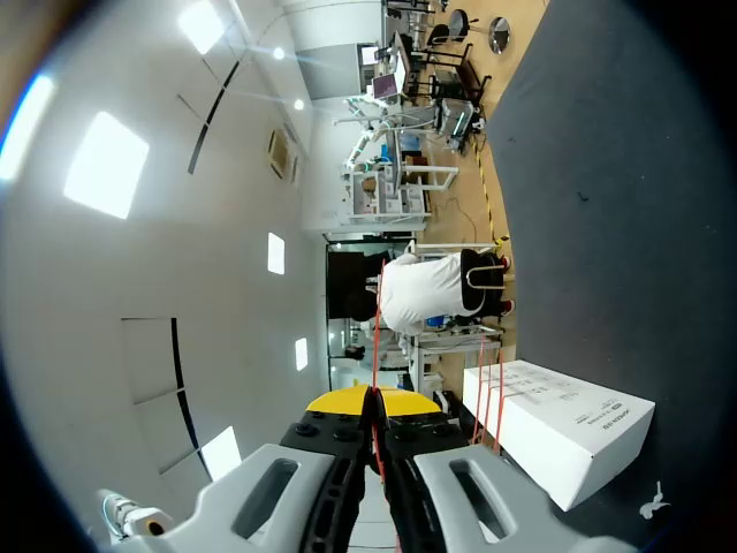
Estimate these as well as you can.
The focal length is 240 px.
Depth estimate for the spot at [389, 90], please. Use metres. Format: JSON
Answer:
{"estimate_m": 1.63}
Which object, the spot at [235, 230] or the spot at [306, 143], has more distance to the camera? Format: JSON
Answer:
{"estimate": "spot at [306, 143]"}
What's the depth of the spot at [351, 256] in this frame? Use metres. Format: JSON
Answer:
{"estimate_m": 2.21}
